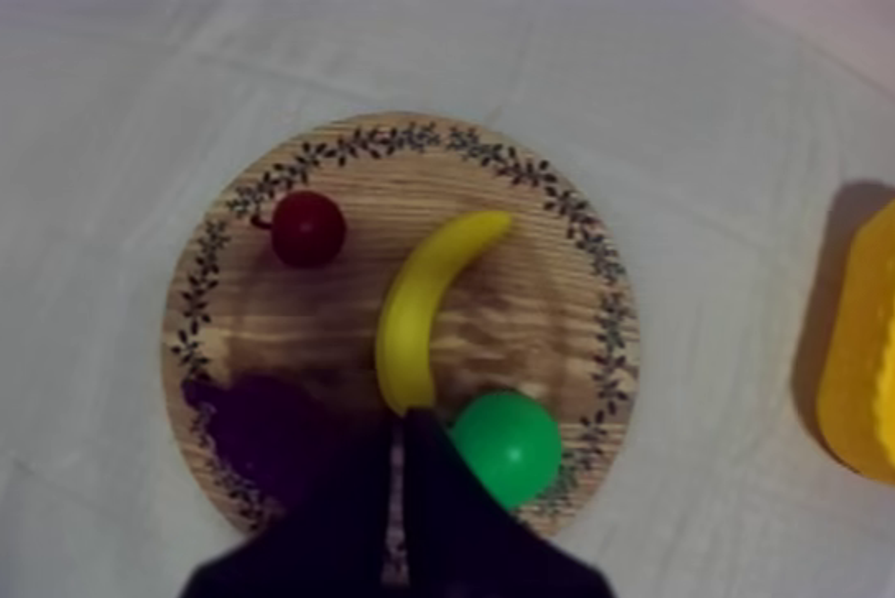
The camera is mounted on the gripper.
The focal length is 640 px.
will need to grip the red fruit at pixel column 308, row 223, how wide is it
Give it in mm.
46
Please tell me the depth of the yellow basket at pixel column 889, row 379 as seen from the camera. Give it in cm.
29.5
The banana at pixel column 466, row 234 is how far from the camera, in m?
0.379
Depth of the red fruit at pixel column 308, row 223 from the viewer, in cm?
37.1
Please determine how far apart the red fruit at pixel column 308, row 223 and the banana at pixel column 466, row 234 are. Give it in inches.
3.7
